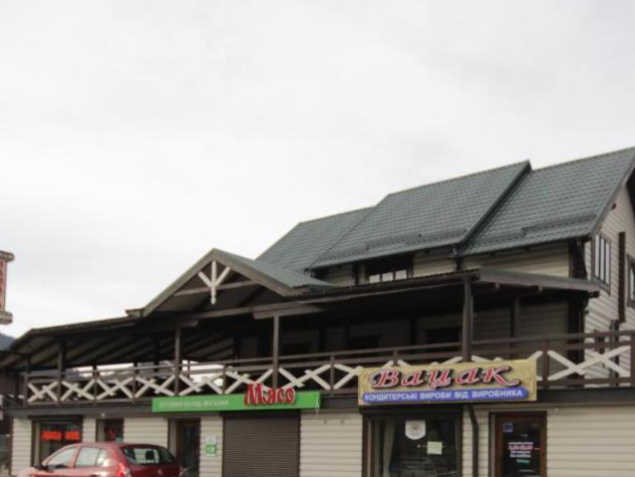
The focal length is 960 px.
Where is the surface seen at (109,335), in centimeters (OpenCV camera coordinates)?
(-554, 262, 2663)

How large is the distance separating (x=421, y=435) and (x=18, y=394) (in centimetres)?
1606

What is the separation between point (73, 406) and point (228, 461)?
6230 millimetres

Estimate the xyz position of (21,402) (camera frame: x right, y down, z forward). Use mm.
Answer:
(-8497, 4744, 28967)

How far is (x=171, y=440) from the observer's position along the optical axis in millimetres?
23862

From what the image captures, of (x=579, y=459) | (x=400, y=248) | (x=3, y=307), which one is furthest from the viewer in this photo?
(x=3, y=307)

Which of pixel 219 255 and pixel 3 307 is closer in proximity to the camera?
pixel 219 255

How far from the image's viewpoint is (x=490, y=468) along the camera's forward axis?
17.3 metres

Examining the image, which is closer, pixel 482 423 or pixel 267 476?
pixel 482 423

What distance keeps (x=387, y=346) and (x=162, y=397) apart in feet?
18.4

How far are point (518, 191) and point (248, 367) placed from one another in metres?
8.66

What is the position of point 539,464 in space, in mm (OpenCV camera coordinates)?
(3974, 4065, 16840)

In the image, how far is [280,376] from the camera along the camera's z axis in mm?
22444

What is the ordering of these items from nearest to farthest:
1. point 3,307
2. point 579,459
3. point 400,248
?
point 579,459, point 400,248, point 3,307

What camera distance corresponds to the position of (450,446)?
60.0 feet

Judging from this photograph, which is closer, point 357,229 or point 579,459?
point 579,459

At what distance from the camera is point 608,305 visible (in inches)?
916

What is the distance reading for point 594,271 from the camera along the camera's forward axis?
22080mm

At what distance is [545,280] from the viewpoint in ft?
60.2

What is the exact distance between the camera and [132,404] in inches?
962

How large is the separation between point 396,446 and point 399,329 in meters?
5.17

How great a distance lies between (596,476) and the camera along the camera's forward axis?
52.0ft

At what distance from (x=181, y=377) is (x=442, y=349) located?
21.0 feet
